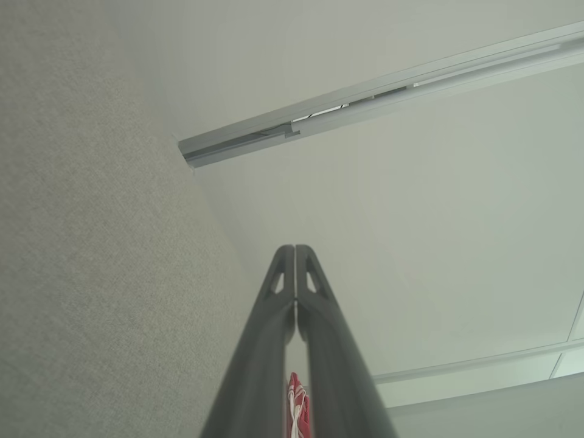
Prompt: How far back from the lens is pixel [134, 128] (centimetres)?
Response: 28.7 cm

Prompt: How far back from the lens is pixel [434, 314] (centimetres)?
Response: 96.4 cm

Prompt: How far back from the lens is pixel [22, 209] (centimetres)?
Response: 15.8 cm

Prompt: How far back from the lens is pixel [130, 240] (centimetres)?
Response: 23.4 cm

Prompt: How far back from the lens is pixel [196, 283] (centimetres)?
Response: 31.6 cm

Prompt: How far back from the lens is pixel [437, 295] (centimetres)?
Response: 92.2 cm

